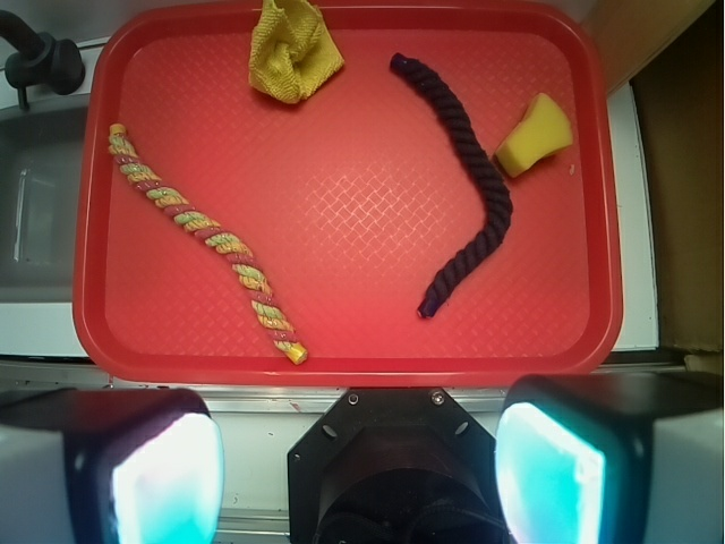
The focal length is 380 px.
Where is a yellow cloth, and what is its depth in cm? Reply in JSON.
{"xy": [296, 57], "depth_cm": 28.9}
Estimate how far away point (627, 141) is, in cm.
31.0
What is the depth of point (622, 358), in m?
0.30
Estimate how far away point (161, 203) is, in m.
0.29
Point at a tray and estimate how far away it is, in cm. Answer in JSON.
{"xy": [351, 197], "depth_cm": 29.6}
